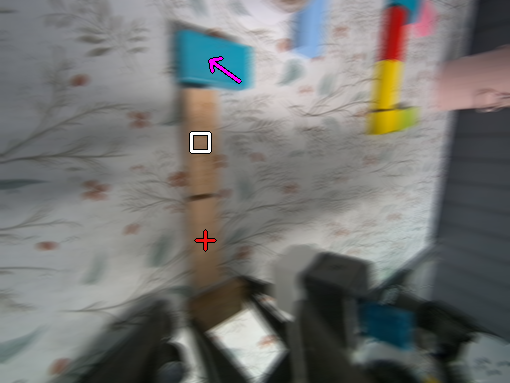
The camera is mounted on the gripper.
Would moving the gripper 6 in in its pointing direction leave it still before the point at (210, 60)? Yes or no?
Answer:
No.
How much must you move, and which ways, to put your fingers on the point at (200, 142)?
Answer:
Left 0.9 in, up 1.7 in, forward 4.0 in.
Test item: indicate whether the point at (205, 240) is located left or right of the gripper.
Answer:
Left.
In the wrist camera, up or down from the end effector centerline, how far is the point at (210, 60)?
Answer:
Up 3.7 in.
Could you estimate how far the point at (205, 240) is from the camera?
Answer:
Roughly 7.2 in.
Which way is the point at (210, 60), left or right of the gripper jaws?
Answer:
Left.
